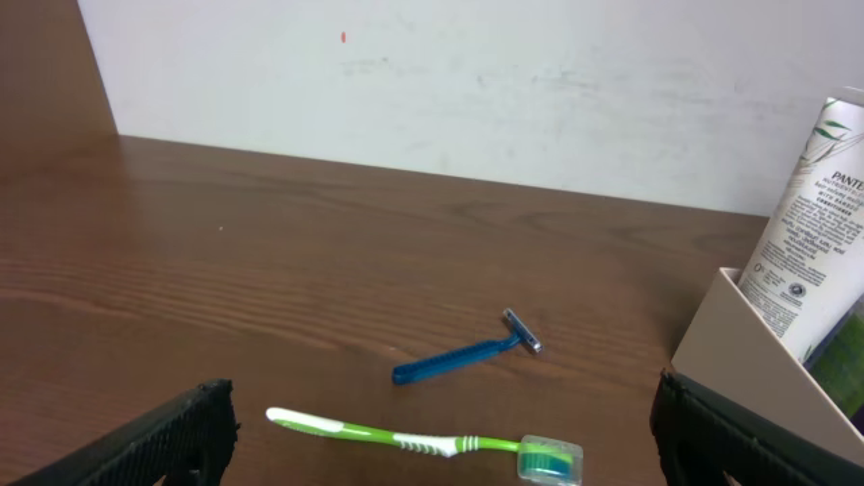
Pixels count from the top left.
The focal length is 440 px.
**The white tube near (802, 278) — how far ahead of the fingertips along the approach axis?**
About 14 centimetres.

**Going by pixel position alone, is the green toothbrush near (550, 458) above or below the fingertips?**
The green toothbrush near (550, 458) appears below the fingertips in the picture.

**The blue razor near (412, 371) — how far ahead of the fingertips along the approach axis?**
About 17 centimetres.

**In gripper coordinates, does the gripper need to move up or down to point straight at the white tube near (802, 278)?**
Go down.

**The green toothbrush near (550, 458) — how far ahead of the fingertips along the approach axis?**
About 10 centimetres.

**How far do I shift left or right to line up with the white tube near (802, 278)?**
It comes to 21 centimetres right.

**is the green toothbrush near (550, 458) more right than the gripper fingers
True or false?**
true

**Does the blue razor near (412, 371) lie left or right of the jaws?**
That's left.

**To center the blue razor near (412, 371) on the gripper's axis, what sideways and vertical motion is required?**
It's 1 centimetre left and 14 centimetres down.

